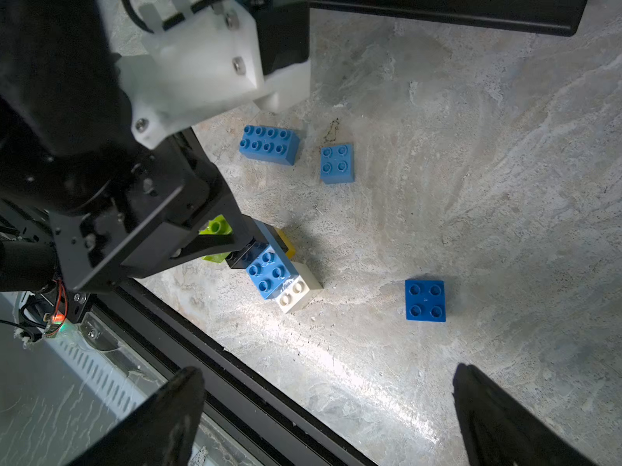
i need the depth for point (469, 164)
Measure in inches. 9.4 in
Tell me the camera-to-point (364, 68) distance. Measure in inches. 11.2 in
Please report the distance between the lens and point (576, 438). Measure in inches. 7.5 in
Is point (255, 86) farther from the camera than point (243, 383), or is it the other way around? point (243, 383)
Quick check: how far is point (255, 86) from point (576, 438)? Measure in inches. 12.5 in
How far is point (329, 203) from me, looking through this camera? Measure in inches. 10.9 in
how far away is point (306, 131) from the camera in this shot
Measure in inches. 11.7 in
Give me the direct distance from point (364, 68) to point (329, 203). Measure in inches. 5.7 in
